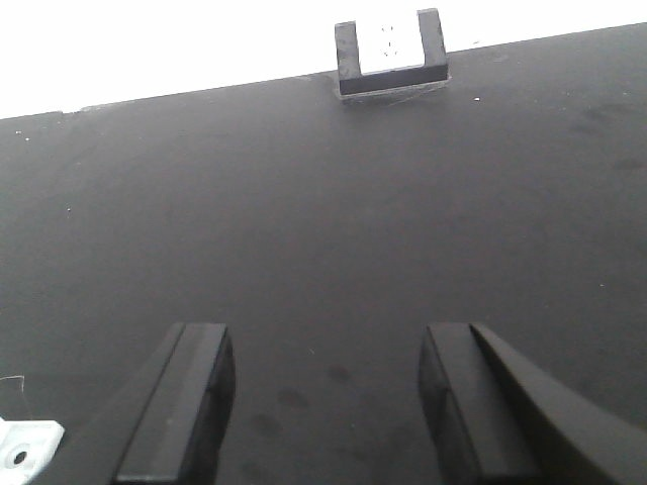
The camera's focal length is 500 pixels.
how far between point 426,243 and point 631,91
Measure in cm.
Approximately 33.9 cm.

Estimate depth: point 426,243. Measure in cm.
Approximately 44.8 cm.

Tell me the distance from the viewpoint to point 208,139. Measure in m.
Approximately 0.661 m.

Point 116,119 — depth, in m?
Approximately 0.751 m.

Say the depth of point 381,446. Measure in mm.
Approximately 319 mm.

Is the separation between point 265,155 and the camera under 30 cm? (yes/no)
No.

